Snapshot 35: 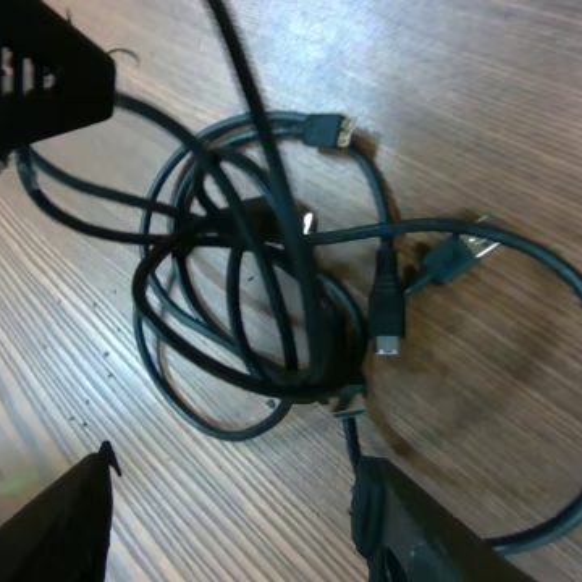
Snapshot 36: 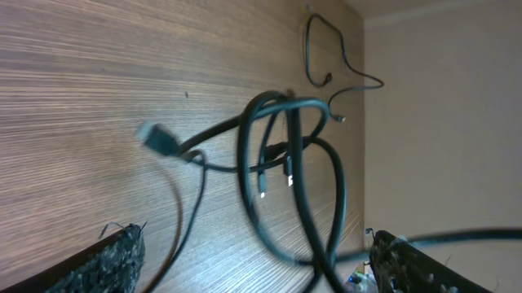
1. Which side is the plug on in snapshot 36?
left
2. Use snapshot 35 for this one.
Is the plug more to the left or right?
right
